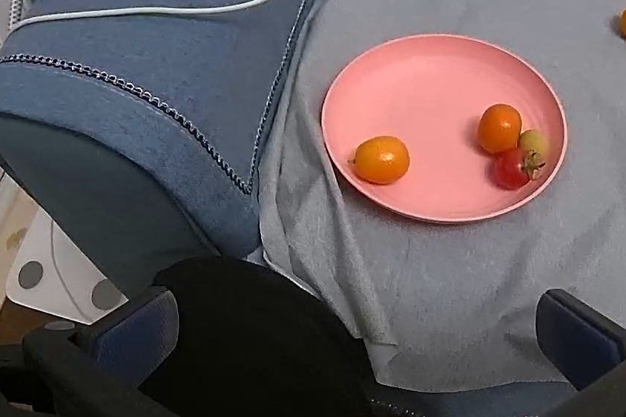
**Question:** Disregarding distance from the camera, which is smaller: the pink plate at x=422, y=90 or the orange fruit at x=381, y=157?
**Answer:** orange fruit

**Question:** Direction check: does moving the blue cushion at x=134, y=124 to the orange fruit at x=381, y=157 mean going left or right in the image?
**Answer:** right

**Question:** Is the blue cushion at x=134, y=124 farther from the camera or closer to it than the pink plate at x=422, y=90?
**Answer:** closer

